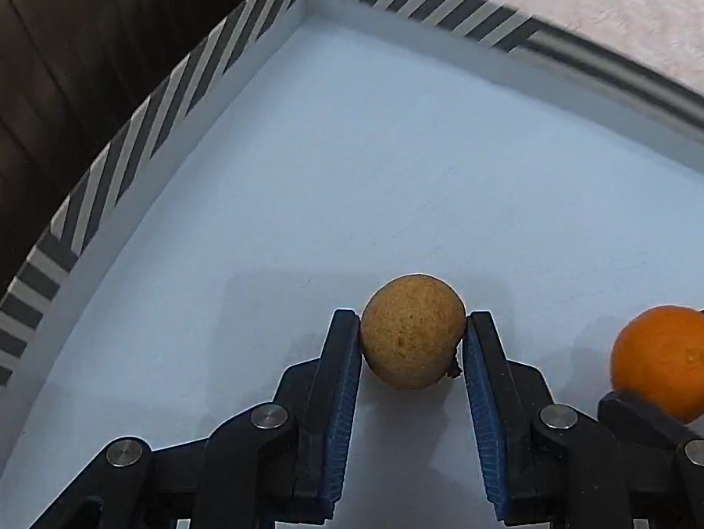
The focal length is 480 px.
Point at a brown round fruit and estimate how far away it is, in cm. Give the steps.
Pixel: (413, 322)
Edges: (395, 386), (426, 275)
Size in the image = √((426 − 395)² + (386 − 275)²) = 115 px
Real size ≈ 2.8 cm
Depth = focal length × real size ÷ size in the image = 480 × 2.8 ÷ 115 = 11.7 cm
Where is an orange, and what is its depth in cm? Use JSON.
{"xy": [670, 357], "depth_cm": 9.5}
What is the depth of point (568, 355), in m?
0.139
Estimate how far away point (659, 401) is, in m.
0.094
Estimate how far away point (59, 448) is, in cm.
11.0
